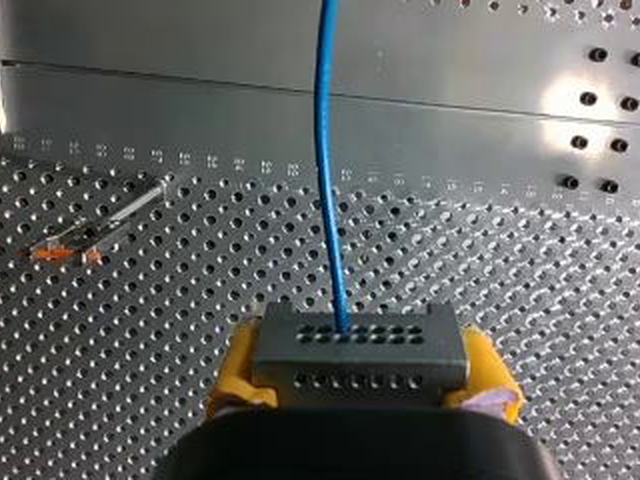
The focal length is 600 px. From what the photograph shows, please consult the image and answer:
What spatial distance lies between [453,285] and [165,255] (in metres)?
0.227

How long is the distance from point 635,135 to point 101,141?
1.277 ft

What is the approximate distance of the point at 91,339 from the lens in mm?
497

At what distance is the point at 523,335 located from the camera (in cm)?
48.1

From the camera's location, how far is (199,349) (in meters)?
0.500

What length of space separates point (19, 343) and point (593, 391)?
1.555 ft

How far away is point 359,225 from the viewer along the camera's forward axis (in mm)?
461

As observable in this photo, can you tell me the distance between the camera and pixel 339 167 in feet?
1.473

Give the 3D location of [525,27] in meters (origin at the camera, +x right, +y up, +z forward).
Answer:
(0.142, 0.147, 0.415)

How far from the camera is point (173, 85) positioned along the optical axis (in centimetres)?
43.8

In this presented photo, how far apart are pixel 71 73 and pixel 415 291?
0.977 feet

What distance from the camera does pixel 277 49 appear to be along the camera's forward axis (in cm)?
42.7

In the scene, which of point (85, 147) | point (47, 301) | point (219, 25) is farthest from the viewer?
point (47, 301)

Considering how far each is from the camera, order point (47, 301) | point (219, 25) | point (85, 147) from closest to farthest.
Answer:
point (219, 25), point (85, 147), point (47, 301)

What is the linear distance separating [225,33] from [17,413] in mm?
358

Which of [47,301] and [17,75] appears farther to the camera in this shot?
[47,301]

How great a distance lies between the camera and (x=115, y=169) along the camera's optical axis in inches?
18.11

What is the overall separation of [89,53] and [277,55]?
5.14 inches

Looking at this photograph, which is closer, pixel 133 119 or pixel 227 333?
pixel 133 119

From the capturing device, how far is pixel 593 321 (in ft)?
1.557

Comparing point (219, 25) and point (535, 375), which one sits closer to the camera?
point (219, 25)

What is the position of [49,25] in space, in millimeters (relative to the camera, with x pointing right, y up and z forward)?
(-186, 147, 430)

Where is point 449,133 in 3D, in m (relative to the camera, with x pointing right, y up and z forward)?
(0.094, 0.078, 0.438)
